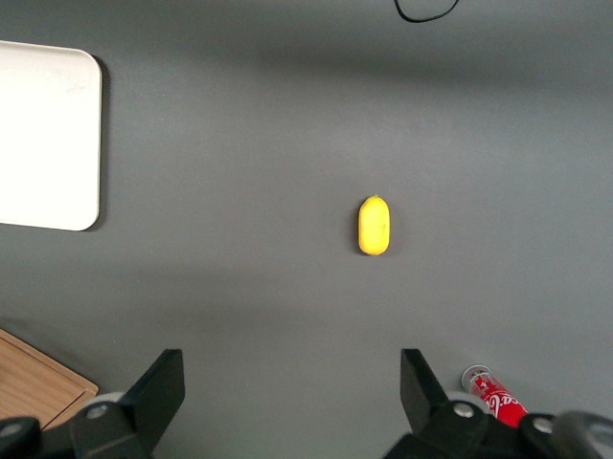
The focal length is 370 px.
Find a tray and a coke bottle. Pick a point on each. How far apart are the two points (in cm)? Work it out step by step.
Tray: pixel (48, 134), depth ~ 55.2 cm
Coke bottle: pixel (492, 392), depth ~ 54.0 cm
Offset in the image plane ~ 76.9 cm
Depth offset = 55.2 - 54.0 = 1.2 cm
Distance = sqrt(offset in the image plane**2 + depth offset**2) = sqrt(76.9**2 + 1.2**2) = 76.9 cm
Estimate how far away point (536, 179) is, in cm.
57.0
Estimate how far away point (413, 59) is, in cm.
54.4
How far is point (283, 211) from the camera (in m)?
0.573
